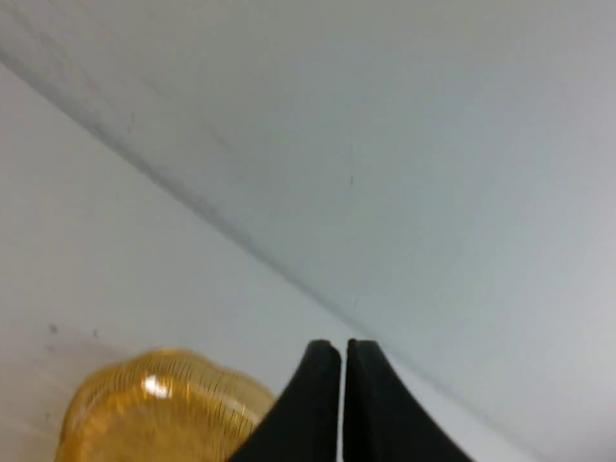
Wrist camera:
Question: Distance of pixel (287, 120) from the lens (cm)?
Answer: That's 68.3 centimeters.

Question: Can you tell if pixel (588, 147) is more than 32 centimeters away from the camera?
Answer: Yes

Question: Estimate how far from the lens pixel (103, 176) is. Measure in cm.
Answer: I'd estimate 72.1 centimeters.

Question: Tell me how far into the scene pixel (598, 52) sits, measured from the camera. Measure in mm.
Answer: About 601 millimeters from the camera.

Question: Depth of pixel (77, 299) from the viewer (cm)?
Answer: Looks like 53.4 centimeters.

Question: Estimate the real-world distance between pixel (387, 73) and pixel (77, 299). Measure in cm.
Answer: Close to 39.6 centimeters.

